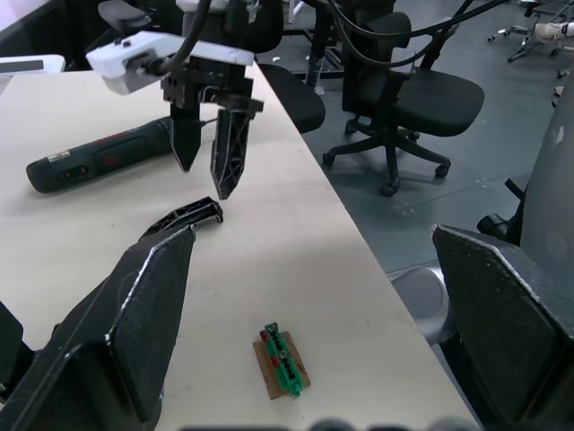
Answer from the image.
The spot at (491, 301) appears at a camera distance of 73 mm.
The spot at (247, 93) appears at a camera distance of 276 mm.
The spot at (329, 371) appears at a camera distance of 239 mm.
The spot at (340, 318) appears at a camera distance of 268 mm.
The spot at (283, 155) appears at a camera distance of 427 mm.
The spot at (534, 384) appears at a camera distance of 63 mm.
